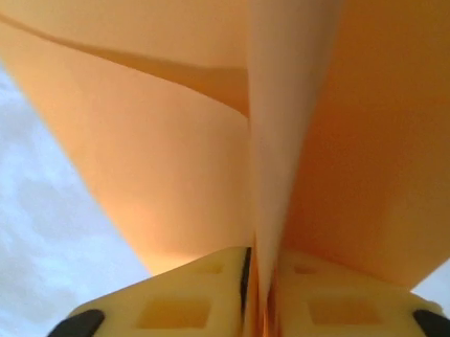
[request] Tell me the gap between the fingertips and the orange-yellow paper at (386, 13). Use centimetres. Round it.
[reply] Around 6cm
